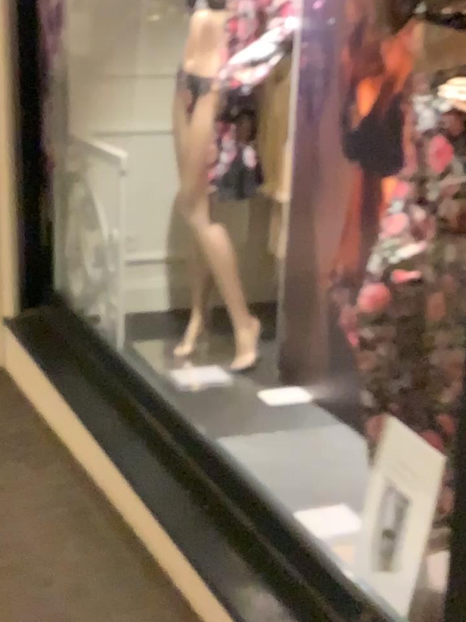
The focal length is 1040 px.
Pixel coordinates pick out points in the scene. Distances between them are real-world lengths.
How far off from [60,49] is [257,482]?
2.14m

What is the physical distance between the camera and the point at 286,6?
3480mm

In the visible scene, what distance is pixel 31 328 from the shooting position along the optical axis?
14.3 ft

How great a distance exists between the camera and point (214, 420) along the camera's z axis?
3.42 m

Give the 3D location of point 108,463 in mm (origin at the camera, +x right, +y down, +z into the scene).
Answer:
(-394, 482, 3264)

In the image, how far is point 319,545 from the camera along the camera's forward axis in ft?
7.78

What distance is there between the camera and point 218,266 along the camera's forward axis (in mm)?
3916

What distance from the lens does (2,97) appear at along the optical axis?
4.34 meters

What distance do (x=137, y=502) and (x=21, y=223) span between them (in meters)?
1.83

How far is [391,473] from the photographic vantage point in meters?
2.42

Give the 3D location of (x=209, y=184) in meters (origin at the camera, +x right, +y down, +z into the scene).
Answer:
(-0.09, -0.46, 3.80)

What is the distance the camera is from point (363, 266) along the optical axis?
2432 millimetres

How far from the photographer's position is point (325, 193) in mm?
3472

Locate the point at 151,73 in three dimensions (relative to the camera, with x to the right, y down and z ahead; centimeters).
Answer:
(-34, -99, 430)
